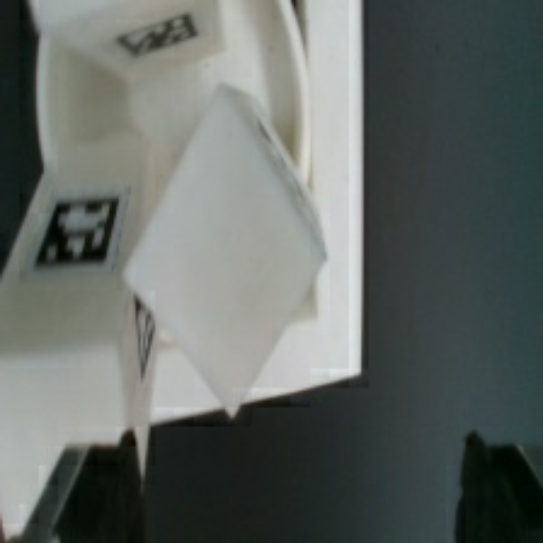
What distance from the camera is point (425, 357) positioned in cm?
21.6

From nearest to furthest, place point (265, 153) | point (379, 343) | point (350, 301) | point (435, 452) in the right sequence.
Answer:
1. point (265, 153)
2. point (350, 301)
3. point (379, 343)
4. point (435, 452)

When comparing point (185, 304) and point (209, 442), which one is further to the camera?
point (209, 442)

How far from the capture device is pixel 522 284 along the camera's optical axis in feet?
0.694

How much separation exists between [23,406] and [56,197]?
46 mm

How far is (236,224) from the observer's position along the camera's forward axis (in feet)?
0.299

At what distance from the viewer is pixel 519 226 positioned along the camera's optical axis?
0.666 ft

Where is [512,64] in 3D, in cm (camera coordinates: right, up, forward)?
(11.3, 5.4, 18.3)

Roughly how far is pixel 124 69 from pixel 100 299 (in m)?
0.050

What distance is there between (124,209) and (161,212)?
4.5 centimetres

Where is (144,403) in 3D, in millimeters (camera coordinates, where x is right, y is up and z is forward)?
(-42, -25, 123)

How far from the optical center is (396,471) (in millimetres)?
233

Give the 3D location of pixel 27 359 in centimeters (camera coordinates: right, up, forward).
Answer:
(-6.2, -1.3, 9.6)

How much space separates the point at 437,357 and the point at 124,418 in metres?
0.174

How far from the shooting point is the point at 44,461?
103 mm

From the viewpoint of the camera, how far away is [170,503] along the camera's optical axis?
22.2 cm

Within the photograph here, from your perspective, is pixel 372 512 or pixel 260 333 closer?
pixel 260 333

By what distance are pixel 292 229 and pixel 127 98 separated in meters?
0.102

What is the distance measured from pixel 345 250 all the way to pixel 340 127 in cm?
3.0

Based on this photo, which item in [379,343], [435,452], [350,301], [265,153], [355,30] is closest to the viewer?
[265,153]

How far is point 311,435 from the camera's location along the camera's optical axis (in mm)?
221

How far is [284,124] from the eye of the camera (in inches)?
6.47

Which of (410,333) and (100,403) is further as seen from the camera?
(410,333)
